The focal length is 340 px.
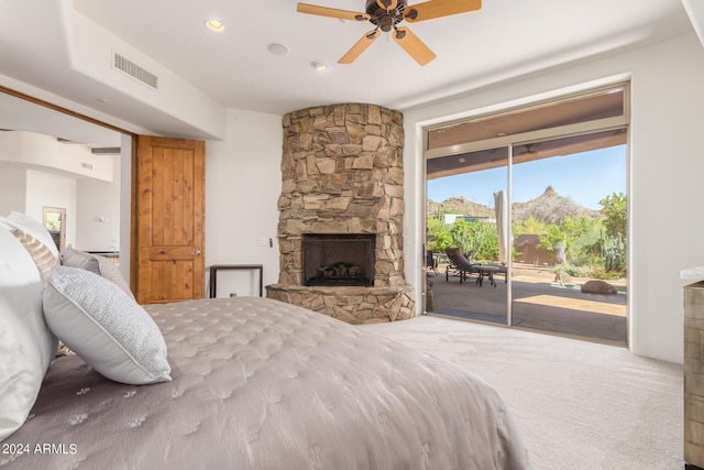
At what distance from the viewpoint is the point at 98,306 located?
867mm

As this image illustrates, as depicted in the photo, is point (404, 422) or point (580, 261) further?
point (580, 261)

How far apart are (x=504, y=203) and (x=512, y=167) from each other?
17.3 inches

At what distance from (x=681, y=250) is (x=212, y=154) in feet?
17.5

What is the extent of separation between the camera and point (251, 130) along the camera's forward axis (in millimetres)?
4875

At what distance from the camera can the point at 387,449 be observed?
2.94 feet

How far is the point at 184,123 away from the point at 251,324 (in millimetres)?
3372

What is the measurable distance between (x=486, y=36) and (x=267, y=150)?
3142mm

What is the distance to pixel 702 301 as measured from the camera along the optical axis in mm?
1527

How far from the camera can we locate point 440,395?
1085mm

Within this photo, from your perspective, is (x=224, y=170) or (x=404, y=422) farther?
(x=224, y=170)

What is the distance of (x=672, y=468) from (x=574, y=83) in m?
3.42

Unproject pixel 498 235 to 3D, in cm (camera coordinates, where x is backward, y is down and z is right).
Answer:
(-430, 0, 188)

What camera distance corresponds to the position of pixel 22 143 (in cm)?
454

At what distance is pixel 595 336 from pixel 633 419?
197 cm

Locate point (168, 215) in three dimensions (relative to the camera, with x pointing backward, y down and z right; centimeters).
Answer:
(-433, -26, -236)

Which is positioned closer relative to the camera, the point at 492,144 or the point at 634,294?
the point at 634,294

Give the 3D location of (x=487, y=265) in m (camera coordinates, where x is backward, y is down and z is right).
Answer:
(-4.41, 0.40, 1.78)

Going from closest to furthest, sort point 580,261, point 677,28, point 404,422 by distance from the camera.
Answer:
1. point 404,422
2. point 677,28
3. point 580,261

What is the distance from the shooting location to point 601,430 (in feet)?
6.19

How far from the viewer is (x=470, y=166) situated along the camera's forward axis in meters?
4.56

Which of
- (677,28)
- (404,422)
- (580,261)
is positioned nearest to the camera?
(404,422)

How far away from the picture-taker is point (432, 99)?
444 cm
